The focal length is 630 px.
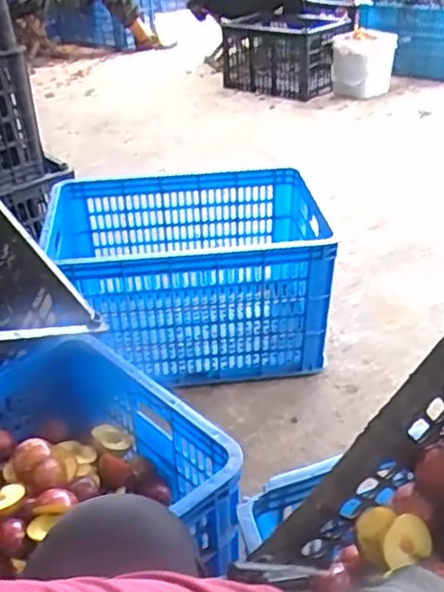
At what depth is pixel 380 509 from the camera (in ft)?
1.979

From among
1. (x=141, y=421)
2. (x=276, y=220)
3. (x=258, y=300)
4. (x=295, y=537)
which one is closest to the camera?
(x=295, y=537)

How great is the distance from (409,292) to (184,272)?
914 mm

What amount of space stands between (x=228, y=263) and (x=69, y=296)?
0.283 m

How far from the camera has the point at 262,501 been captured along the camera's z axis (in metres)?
0.687

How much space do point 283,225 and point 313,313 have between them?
27.4cm

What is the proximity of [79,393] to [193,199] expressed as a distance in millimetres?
608

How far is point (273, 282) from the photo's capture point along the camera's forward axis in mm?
1150

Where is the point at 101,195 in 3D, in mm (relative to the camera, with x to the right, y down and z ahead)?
(-258, -214, 1373)

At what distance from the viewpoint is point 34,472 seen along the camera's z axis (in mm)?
787

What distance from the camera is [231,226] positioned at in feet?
4.786

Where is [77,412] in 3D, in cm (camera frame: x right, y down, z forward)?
(-21.2, 17.2, 91.8)

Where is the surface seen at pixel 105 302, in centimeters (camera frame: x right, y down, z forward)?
(-21.3, 1.2, 115.5)

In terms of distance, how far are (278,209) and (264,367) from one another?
1.179 ft

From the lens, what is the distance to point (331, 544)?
619mm

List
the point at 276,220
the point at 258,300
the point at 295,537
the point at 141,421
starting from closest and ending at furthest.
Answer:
the point at 295,537 < the point at 141,421 < the point at 258,300 < the point at 276,220

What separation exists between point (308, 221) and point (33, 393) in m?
0.743

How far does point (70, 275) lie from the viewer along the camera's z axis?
3.607ft

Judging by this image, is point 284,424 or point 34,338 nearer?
point 34,338

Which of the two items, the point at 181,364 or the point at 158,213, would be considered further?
the point at 158,213

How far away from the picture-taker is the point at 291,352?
49.23 inches

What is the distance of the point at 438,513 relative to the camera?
0.596 m

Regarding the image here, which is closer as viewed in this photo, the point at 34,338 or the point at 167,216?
the point at 34,338
